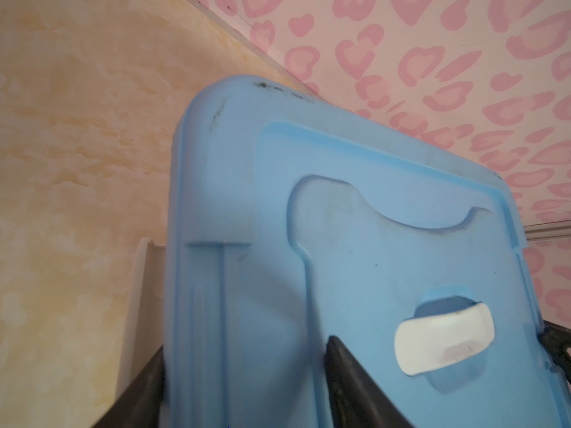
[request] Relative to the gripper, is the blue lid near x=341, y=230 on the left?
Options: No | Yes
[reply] No
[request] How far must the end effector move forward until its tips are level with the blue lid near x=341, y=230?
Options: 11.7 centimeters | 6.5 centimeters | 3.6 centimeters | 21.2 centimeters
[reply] 3.6 centimeters
